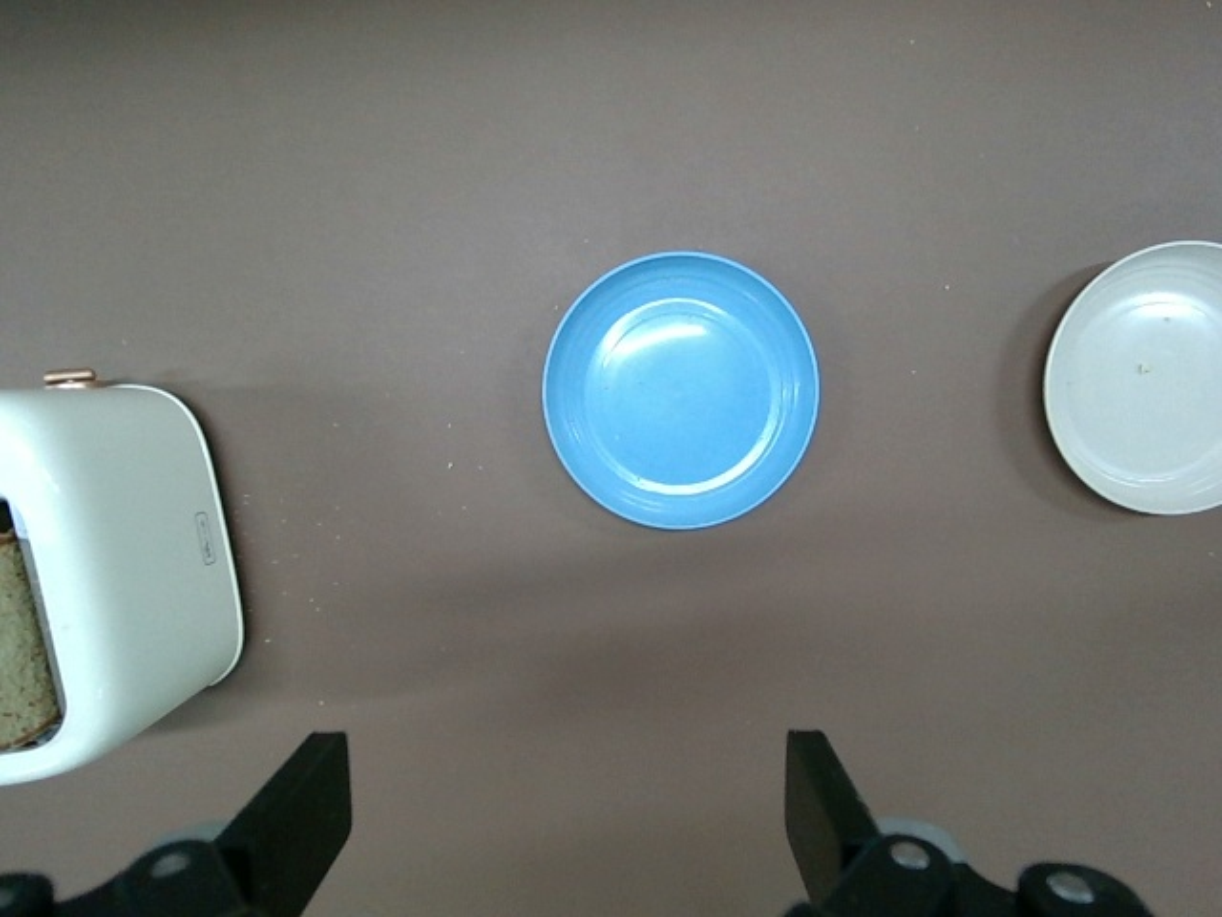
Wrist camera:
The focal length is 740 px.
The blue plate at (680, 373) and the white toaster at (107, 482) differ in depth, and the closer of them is the white toaster.
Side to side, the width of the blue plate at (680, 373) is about 0.198 m.
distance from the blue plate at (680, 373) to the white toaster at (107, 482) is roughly 0.373 m
